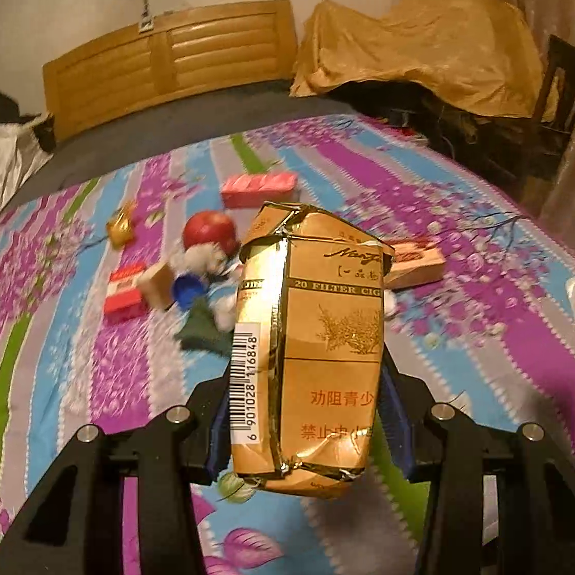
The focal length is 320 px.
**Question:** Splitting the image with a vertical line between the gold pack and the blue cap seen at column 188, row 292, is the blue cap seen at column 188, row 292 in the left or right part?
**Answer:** Left.

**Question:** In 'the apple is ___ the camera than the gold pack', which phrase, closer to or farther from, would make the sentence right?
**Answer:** Farther from.

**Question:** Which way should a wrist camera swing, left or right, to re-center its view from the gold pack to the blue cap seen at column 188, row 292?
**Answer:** Left.

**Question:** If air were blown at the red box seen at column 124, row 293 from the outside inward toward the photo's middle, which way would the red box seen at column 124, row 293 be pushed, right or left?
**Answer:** Right.

